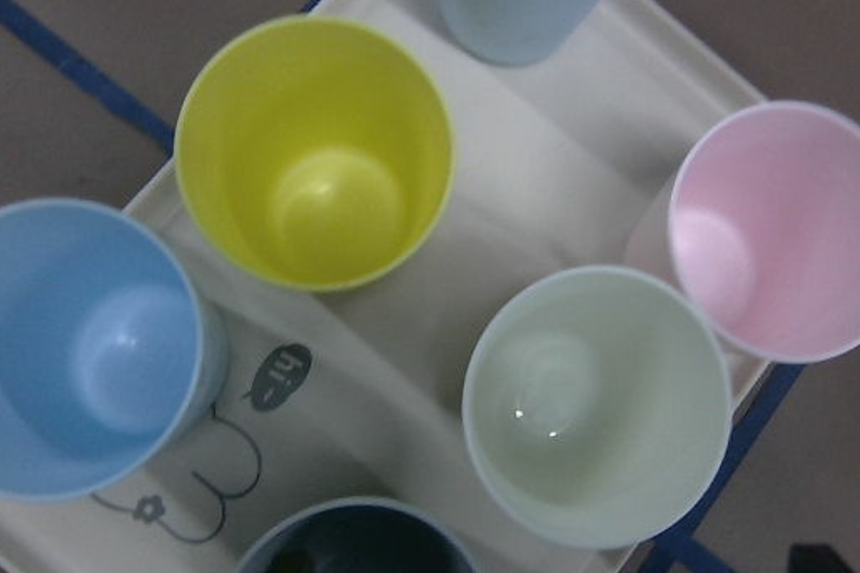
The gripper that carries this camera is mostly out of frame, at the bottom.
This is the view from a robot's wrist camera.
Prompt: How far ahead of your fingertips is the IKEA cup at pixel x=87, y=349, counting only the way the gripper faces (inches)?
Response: Roughly 4.5 in

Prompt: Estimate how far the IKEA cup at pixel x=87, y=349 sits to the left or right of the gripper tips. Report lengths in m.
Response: Left 0.153 m

